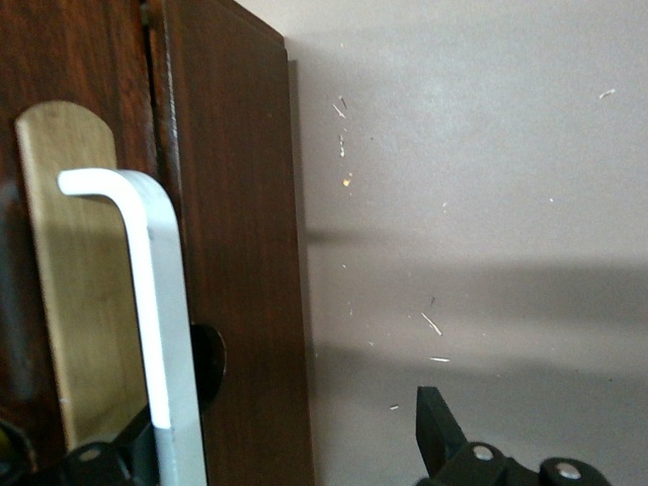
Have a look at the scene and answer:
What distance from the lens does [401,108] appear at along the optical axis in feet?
0.738

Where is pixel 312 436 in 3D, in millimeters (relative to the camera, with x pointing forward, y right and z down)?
(284, -11, 138)

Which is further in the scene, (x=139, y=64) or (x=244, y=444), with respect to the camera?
(x=244, y=444)

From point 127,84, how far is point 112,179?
4.7 cm

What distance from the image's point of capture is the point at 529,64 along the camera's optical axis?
19.8 centimetres

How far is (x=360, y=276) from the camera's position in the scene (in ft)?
0.823

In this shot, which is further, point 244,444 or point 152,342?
point 244,444

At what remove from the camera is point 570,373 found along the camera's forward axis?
0.212 metres

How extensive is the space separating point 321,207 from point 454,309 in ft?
0.338

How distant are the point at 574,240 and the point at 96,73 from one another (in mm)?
224

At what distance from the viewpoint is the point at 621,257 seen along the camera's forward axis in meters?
0.195

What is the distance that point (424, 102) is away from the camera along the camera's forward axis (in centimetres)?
22.0

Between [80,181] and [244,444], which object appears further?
[244,444]

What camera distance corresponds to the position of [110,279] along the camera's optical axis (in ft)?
0.424

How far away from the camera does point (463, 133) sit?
0.703 feet

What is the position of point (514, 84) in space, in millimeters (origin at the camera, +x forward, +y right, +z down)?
(201, 97, -84)

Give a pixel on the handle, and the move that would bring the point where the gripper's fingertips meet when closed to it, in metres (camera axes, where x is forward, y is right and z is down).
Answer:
(152, 304), offset (-0.054, -0.039, -0.046)

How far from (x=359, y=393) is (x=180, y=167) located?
0.189m
